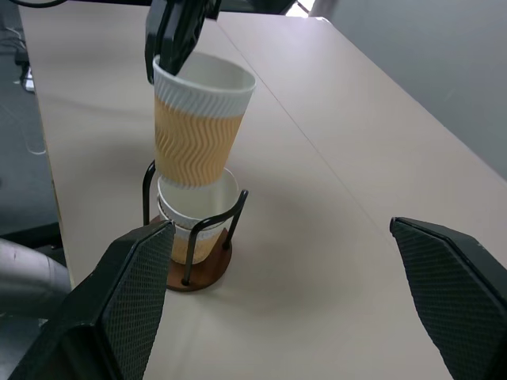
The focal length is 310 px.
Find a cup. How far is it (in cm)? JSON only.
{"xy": [201, 103], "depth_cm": 19.0}
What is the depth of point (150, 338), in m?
0.078
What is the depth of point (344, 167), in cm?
53.5
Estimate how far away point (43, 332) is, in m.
0.056
